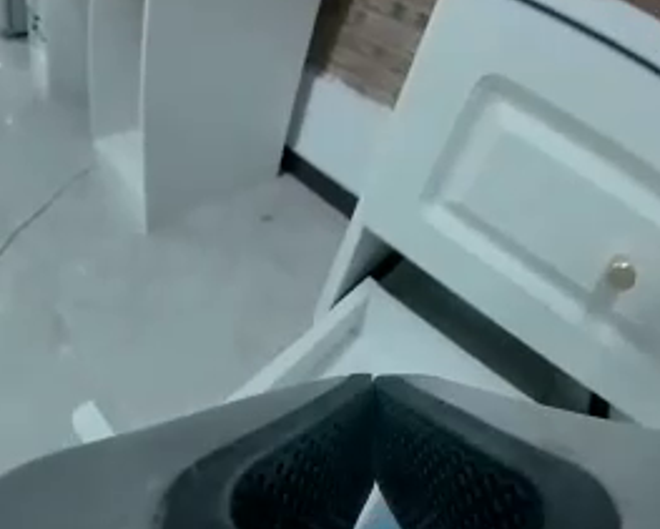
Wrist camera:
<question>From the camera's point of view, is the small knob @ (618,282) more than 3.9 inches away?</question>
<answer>yes</answer>
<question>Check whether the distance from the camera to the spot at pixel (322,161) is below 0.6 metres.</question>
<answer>no</answer>
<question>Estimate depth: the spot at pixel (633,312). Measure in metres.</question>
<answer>0.229</answer>
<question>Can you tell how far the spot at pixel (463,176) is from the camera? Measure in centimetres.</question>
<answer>27.2</answer>
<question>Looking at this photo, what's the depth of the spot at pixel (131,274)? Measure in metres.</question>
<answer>0.851</answer>
